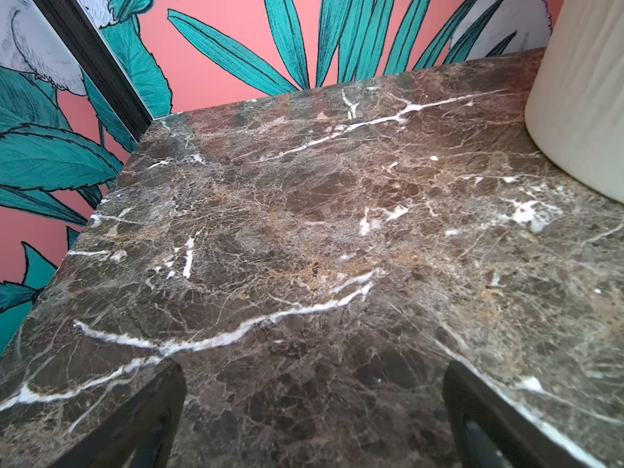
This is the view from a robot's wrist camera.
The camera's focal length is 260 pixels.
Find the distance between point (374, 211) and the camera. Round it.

Roughly 22 cm.

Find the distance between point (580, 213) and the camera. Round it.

Roughly 18 cm.

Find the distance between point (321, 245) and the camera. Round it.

Roughly 21 cm.

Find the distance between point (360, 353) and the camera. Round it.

Roughly 16 cm.

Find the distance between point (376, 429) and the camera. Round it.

Roughly 14 cm.

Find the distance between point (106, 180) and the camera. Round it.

Roughly 37 cm.

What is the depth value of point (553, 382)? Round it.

Roughly 13 cm.

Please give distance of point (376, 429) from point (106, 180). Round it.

Roughly 43 cm.

